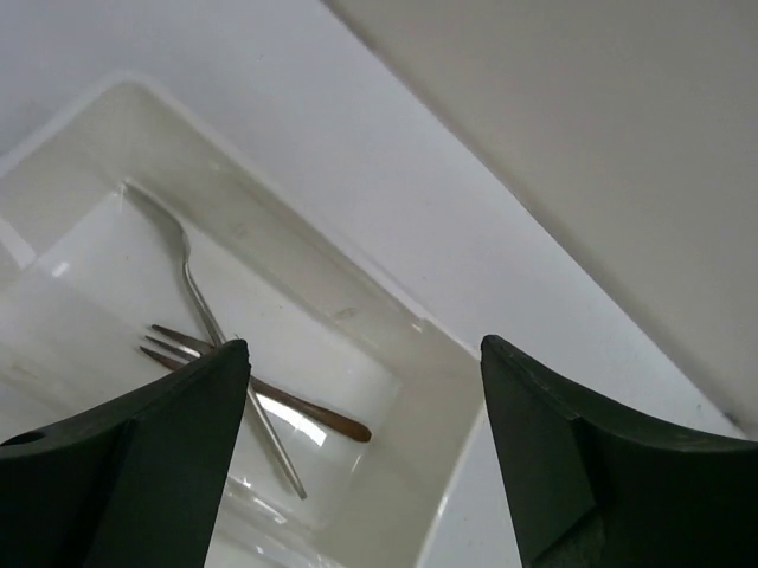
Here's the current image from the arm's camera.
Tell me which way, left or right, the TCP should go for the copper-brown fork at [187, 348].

left

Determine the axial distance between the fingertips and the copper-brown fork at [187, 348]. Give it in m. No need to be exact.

0.08

